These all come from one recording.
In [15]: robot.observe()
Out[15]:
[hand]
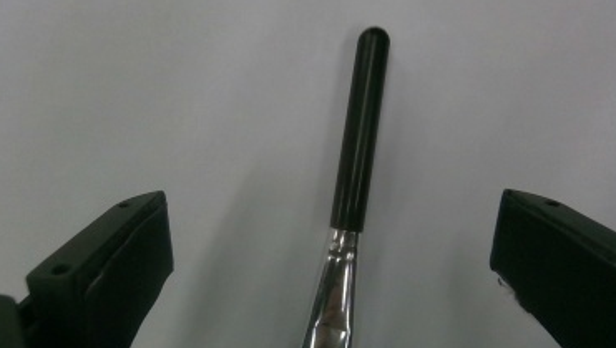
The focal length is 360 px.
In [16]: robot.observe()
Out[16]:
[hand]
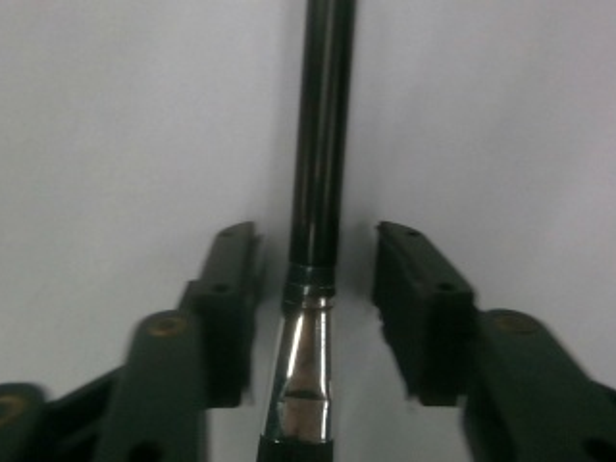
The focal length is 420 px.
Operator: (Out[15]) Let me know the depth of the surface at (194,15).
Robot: It's about 141 mm away.
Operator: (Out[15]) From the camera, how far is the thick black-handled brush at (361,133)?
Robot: Approximately 128 mm.
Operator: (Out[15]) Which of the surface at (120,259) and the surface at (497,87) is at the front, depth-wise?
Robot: It's the surface at (120,259).
